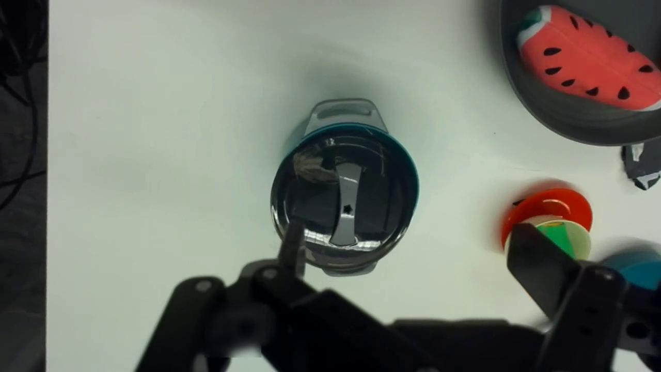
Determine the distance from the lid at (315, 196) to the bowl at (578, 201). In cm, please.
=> 29.6
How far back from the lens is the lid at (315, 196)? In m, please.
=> 0.293
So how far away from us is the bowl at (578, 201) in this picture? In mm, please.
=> 403
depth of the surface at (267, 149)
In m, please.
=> 0.369
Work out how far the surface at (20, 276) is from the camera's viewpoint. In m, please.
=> 1.429
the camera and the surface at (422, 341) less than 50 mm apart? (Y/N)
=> N
